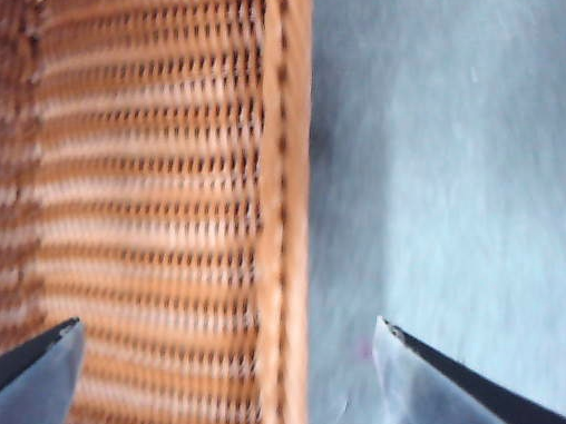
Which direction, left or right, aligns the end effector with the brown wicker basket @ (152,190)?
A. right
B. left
B
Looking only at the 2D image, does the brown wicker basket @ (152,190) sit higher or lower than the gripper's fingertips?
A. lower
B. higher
B
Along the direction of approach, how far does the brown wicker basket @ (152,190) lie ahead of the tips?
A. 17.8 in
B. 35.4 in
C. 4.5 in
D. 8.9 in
C
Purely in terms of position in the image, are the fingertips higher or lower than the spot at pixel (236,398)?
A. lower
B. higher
B
